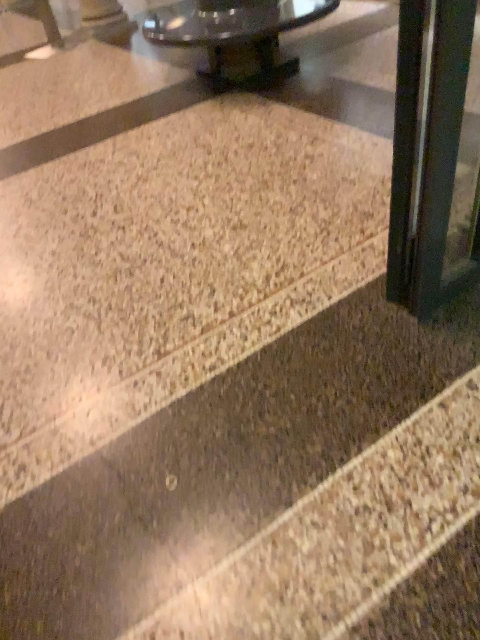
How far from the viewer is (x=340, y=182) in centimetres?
254

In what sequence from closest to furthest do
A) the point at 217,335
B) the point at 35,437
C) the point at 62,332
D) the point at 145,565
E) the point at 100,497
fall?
the point at 145,565
the point at 100,497
the point at 35,437
the point at 217,335
the point at 62,332

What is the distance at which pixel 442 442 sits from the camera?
1.40 metres

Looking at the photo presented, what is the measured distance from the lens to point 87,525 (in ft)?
4.51

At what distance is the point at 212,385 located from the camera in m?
1.69

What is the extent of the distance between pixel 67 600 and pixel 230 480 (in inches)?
18.7

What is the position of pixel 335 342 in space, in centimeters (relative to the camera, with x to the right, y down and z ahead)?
(32, 10, 175)

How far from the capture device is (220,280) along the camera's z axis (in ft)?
6.89

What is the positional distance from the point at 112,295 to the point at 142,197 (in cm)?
79

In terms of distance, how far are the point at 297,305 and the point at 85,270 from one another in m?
0.97

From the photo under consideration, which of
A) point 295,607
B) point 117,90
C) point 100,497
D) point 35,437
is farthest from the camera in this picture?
point 117,90

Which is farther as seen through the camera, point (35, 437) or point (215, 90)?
point (215, 90)

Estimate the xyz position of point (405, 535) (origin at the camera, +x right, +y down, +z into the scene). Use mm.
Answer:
(389, 519, 1236)

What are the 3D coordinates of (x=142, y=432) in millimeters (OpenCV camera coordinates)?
(-289, 358, 1585)

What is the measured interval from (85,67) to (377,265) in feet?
12.7

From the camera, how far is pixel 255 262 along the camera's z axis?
215 cm

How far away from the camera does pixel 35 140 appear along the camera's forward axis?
3.61 meters

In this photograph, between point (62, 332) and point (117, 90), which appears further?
point (117, 90)

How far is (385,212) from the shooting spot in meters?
2.31

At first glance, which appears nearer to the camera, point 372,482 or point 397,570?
point 397,570

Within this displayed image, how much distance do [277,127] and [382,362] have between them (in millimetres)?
1984

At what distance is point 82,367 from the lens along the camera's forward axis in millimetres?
1838

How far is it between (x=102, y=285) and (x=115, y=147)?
1.45 meters
